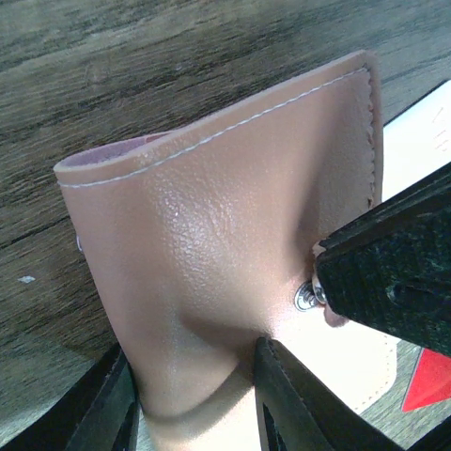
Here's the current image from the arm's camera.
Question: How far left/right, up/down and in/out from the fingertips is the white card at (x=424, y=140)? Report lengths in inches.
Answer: 2.8 inches right; 1.9 inches up; 1.8 inches forward.

